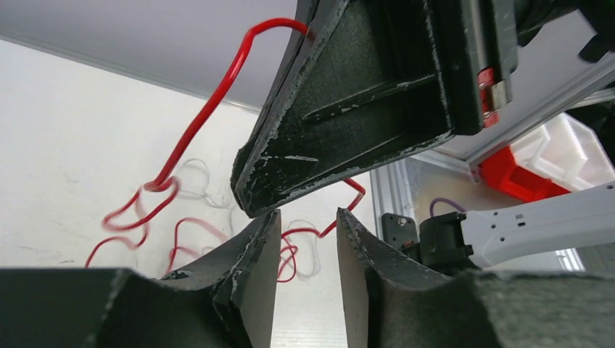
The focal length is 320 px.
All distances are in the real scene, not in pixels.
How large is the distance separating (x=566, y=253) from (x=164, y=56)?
960mm

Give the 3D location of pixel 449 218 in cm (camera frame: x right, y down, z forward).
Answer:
(18.5, 5.6, 42.3)

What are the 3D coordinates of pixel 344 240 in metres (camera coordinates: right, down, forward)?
(0.013, 0.025, 0.126)

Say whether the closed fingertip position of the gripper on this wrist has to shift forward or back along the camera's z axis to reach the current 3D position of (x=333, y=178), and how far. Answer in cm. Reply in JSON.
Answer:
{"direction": "back", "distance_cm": 3.5}

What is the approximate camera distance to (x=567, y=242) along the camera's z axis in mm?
351

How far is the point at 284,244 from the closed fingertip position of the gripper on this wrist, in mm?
323

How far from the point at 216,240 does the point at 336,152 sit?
13.71 inches

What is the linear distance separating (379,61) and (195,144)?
0.42 m

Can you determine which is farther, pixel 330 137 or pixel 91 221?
pixel 91 221

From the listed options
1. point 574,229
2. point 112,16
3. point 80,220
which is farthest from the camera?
point 112,16

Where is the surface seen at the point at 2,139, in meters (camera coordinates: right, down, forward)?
(-0.377, -0.045, 0.379)

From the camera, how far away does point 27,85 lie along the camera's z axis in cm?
42.5

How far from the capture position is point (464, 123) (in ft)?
0.37

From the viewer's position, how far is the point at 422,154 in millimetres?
708

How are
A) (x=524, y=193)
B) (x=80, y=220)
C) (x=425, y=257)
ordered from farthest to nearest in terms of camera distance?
(x=524, y=193)
(x=425, y=257)
(x=80, y=220)

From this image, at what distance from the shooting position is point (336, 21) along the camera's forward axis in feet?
0.34

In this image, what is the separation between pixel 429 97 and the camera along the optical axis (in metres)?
0.12

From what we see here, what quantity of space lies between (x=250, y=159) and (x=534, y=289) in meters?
0.09

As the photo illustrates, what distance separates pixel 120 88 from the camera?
48.0cm

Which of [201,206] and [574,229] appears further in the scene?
[201,206]

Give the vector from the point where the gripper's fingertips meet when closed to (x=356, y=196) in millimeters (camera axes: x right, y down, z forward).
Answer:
(78, 15, 394)

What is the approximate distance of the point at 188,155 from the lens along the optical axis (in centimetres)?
46.6

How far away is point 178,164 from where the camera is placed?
17.88 inches

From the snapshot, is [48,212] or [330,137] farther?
[48,212]

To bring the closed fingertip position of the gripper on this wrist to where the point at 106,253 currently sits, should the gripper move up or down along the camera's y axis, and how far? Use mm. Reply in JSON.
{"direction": "down", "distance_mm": 71}

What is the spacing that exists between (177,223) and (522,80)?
63.7 centimetres

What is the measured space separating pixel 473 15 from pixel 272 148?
0.08 meters
